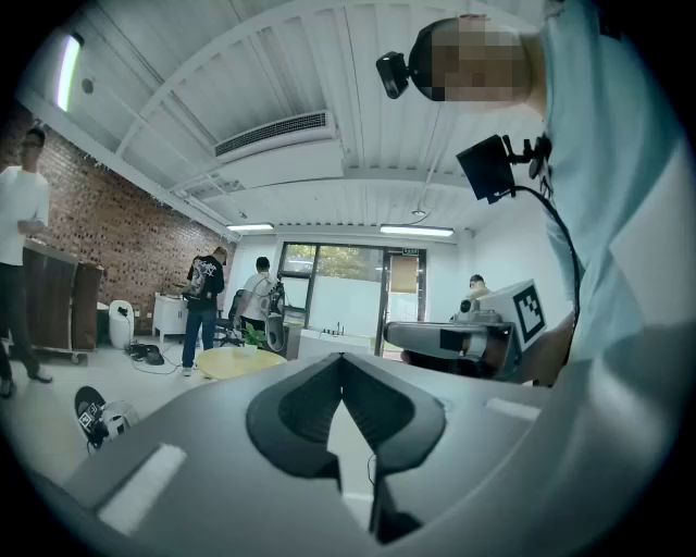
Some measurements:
which of the spot at pixel [353, 178] and the spot at pixel [488, 258] does the camera see from farther away the spot at pixel [488, 258]
which of the spot at pixel [318, 203] and the spot at pixel [420, 269] does the camera see from farther away the spot at pixel [420, 269]
which of the spot at pixel [372, 207] and the spot at pixel [228, 254] does the camera see from farther away the spot at pixel [228, 254]
What's the distance from my viewpoint to the spot at pixel [207, 226] in feet? 10.5 ft
